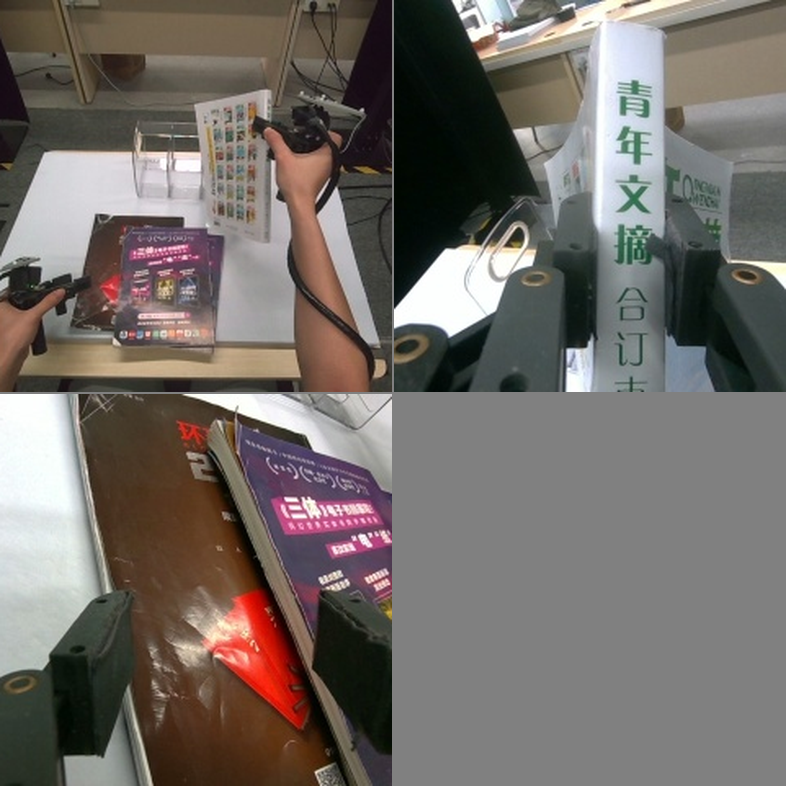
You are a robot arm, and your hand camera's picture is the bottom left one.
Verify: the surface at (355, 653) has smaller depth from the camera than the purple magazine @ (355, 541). yep
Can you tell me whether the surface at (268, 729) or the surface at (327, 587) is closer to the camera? the surface at (268, 729)
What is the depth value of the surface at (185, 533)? around 18.6 cm
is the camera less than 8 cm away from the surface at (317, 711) nope
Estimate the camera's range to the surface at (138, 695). around 13.4 cm
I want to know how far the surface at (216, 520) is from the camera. around 20.4 cm
